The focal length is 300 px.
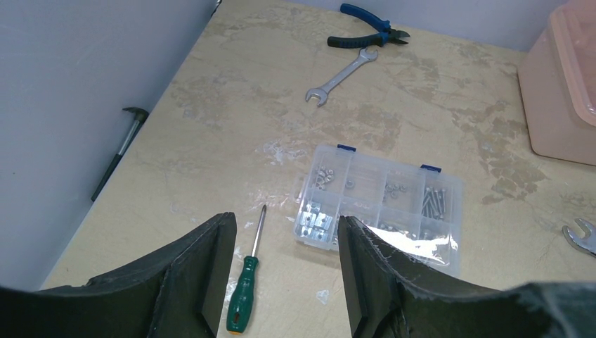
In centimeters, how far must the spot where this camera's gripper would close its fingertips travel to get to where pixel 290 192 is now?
28.3

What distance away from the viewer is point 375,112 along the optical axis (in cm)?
49.7

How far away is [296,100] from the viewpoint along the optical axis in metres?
0.504

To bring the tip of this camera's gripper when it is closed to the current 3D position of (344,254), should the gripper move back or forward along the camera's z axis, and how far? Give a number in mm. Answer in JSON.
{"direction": "back", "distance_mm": 21}

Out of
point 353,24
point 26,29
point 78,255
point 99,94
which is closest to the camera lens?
point 26,29

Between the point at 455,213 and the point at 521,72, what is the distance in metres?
0.321

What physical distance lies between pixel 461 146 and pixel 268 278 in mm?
352

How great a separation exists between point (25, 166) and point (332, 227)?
37.5cm

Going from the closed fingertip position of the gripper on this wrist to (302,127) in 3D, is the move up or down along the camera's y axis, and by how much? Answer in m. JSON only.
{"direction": "up", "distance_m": 0.094}

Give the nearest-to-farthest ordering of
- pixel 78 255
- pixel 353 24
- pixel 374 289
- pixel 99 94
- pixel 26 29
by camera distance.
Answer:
pixel 374 289 < pixel 26 29 < pixel 78 255 < pixel 99 94 < pixel 353 24

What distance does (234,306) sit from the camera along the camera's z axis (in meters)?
0.343

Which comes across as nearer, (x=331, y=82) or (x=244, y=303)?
(x=244, y=303)

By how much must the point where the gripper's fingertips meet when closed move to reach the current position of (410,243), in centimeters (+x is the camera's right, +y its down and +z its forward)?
(14.1, 6.4, 22.2)

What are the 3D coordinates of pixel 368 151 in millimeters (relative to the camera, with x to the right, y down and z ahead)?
(101, -30, 463)

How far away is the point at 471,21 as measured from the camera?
55.2 cm

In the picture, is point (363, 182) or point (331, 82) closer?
point (363, 182)

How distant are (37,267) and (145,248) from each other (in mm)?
149

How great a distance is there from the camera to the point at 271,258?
1.283 ft

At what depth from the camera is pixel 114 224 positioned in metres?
0.406

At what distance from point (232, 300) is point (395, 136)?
33.2 cm

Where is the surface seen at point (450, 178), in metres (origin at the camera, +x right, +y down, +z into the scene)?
(0.197, 0.009, 0.400)

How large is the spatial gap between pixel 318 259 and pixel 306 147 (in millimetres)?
168

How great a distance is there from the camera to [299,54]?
0.551 meters

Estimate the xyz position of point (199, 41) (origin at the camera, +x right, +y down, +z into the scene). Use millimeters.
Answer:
(-192, -243, 561)

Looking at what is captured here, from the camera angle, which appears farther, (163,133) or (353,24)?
(353,24)

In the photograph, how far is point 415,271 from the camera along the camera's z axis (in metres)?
0.079

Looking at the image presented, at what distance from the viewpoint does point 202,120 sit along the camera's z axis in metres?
0.483
